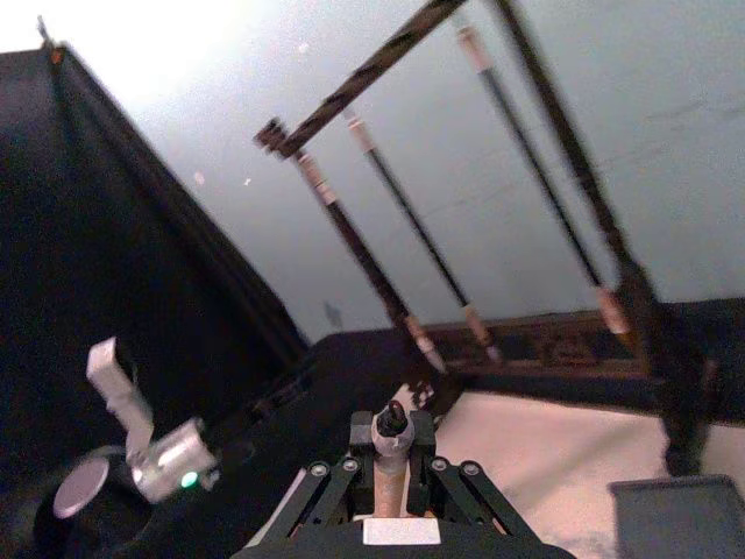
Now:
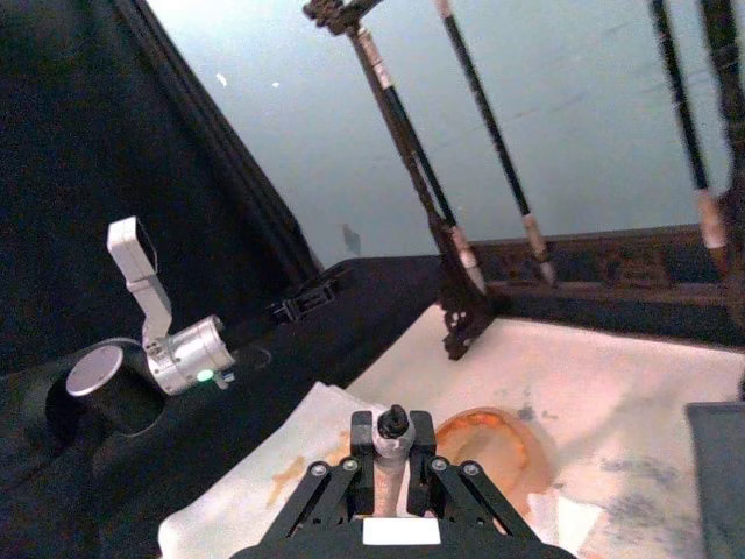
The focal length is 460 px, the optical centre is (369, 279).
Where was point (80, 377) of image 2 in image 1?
[66, 497]
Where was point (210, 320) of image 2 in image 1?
[192, 423]
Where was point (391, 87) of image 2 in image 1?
[334, 203]
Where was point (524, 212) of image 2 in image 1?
[463, 303]
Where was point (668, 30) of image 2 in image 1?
[539, 167]
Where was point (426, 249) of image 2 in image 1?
hidden
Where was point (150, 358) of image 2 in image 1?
[135, 467]
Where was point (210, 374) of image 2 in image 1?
[194, 476]
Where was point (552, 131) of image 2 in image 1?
[492, 214]
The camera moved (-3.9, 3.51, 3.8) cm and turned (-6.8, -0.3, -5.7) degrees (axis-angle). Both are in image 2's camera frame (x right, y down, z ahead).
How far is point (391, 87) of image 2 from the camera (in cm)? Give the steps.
In image 1: (334, 203)
Lens distortion: small
With the camera's turn undone = (334, 203) rotated by (6.8, 0.3, 5.7) degrees = (346, 143)
Parallax in y = 143 - 87 = 56 px
Pixels from centre = 143 - 279 = -136 px
Depth = (focal length * move down - pixels from centre * move ahead) / parallax = (460 * 3.51 - (-136) * 3.8) / 56 = (1614.6 - (-516.8)) / 56 = 2131.4 / 56 = 38.1 cm
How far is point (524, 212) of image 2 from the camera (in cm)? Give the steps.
In image 1: (463, 303)
Lens distortion: small
With the camera's turn undone = (463, 303) rotated by (6.8, 0.3, 5.7) degrees = (465, 258)
Parallax in x = 465 - 524 = -59 px
Pixels from centre = 465 - 369 = 96 px
Depth = (focal length * move right - pixels from centre * move ahead) / parallax = (460 * (-3.9) - 96 * 3.8) / (-59) = (-1794 - 364.8) / (-59) = -2158.8 / (-59) = 36.6 cm
